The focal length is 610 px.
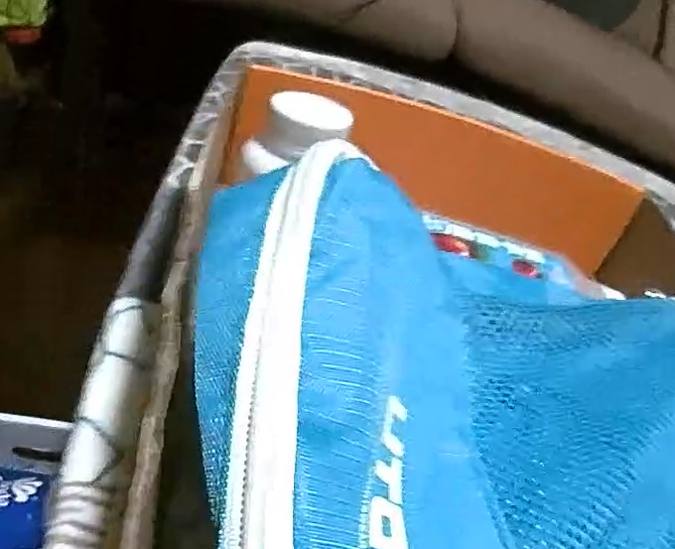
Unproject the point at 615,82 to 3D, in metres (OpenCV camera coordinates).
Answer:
(0.529, -0.390, 1.054)

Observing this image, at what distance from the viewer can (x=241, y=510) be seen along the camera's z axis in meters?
0.10

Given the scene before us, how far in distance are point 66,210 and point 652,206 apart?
0.82 metres

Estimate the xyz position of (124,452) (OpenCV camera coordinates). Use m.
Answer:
(-0.080, 0.065, 0.214)

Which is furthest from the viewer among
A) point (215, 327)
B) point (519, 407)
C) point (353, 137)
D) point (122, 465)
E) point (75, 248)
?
point (75, 248)

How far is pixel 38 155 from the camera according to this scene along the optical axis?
97.8cm

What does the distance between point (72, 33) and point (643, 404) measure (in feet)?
3.68

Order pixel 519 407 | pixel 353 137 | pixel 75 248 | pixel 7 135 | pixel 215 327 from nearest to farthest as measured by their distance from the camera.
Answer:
pixel 215 327, pixel 519 407, pixel 353 137, pixel 75 248, pixel 7 135

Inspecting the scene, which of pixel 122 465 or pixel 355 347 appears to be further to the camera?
pixel 122 465

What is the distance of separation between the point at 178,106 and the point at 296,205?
107.3 cm

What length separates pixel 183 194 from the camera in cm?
34.0

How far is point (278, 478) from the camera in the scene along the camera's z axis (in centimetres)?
10.3

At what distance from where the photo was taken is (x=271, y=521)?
0.315 feet

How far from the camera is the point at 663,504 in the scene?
15.8 centimetres

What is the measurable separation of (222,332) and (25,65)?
120.7 cm

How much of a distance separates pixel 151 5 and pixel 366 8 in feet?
1.17

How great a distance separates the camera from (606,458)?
16.4cm

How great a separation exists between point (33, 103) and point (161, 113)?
0.27 meters

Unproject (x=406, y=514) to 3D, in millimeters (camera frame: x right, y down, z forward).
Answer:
(17, 54, 133)

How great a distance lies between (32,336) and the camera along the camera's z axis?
27.48 inches

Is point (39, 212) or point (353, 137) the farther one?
point (39, 212)

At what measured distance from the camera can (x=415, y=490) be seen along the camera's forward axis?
138mm
